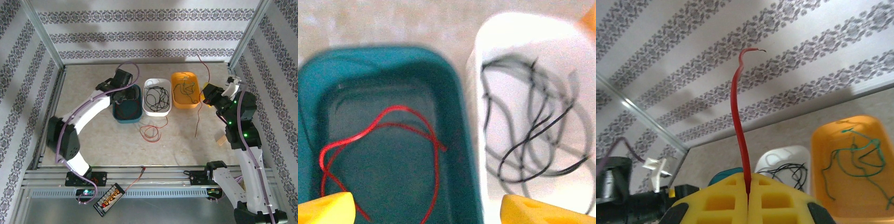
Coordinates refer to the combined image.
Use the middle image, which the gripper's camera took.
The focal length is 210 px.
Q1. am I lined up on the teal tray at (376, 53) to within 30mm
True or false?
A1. false

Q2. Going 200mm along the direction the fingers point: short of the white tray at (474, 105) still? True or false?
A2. false

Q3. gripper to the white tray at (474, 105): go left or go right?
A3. right

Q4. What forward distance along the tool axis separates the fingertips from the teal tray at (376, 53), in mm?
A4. 148mm

